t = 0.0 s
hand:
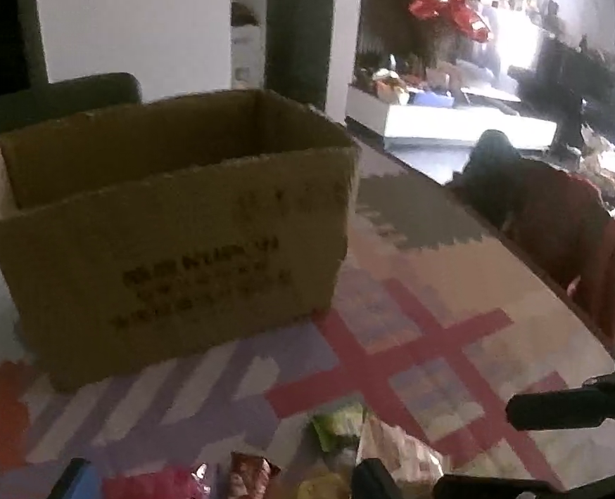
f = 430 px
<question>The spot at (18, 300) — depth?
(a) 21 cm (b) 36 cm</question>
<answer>(a)</answer>
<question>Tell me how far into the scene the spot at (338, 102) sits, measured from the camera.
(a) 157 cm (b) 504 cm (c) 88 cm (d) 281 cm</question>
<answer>(d)</answer>
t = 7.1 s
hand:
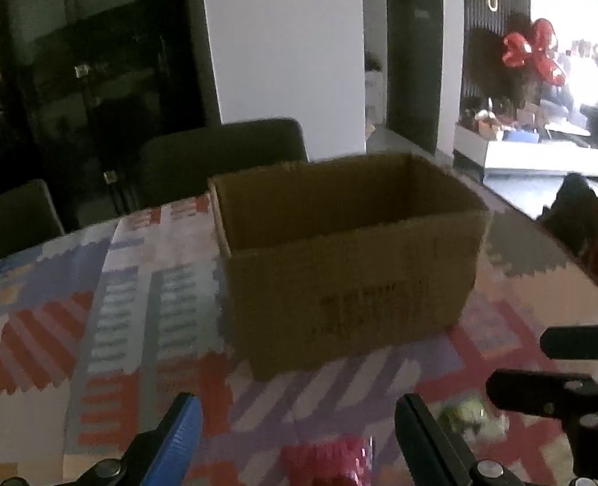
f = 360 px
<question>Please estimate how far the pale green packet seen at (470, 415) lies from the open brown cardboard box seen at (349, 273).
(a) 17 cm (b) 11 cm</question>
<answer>(a)</answer>
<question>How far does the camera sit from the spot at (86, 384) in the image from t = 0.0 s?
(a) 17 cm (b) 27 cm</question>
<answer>(b)</answer>
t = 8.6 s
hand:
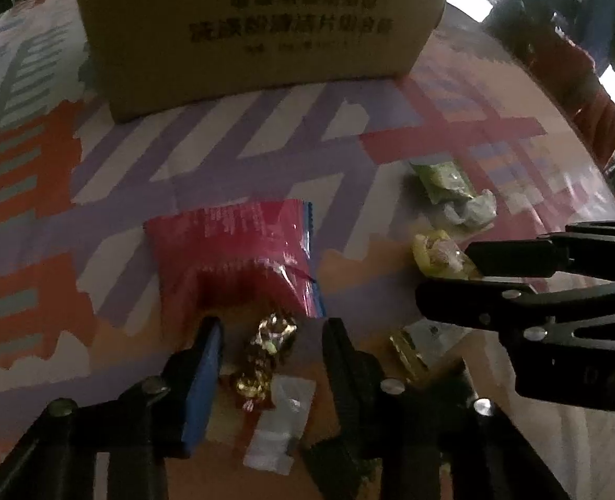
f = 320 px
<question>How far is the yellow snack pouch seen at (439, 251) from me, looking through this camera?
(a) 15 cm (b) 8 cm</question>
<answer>(a)</answer>
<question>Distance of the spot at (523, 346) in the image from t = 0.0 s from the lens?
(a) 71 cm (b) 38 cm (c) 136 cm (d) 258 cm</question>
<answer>(b)</answer>
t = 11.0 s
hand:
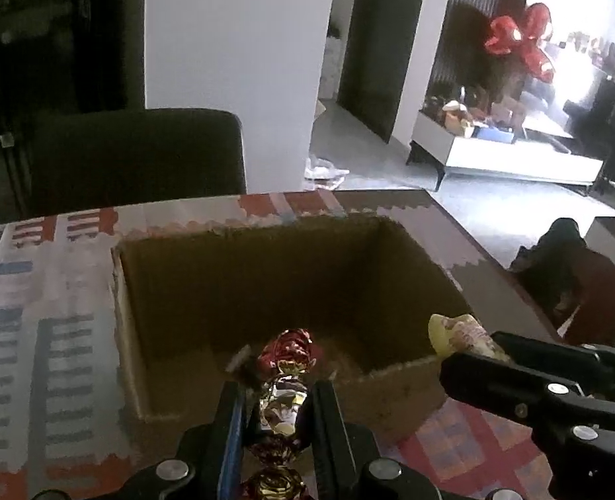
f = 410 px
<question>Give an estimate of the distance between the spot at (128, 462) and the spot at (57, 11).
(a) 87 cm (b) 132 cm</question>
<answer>(b)</answer>
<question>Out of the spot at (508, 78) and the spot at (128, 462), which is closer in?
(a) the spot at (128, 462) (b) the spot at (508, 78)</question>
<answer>(a)</answer>
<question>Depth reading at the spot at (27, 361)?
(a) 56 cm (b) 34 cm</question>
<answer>(b)</answer>
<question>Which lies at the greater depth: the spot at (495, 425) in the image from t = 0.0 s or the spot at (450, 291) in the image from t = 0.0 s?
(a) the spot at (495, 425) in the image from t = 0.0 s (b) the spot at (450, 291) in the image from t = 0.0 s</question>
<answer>(b)</answer>
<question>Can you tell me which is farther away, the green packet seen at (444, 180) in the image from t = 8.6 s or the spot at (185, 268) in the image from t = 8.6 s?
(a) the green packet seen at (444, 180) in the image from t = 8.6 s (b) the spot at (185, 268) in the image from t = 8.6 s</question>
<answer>(a)</answer>
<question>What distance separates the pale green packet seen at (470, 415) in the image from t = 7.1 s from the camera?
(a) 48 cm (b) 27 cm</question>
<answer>(b)</answer>
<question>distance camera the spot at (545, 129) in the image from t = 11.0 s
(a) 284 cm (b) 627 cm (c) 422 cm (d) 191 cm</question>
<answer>(a)</answer>
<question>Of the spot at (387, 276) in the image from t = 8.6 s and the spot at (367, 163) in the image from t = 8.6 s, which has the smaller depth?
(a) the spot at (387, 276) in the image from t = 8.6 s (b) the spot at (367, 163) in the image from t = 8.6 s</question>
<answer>(a)</answer>
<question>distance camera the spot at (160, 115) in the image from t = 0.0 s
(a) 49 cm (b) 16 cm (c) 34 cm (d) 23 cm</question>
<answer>(c)</answer>
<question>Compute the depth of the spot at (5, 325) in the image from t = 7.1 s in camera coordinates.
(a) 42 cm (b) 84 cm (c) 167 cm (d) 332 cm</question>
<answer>(a)</answer>
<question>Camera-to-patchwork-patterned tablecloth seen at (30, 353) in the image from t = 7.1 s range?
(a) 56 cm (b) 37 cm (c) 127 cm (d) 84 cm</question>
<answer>(b)</answer>
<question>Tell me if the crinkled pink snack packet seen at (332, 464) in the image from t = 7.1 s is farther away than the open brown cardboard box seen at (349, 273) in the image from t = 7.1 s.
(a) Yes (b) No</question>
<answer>(b)</answer>
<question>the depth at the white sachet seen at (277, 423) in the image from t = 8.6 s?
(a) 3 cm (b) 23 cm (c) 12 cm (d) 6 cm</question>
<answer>(c)</answer>
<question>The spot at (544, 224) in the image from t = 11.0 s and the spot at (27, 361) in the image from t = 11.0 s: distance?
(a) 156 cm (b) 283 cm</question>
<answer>(b)</answer>
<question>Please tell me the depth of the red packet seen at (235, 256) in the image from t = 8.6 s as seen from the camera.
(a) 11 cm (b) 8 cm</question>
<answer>(a)</answer>
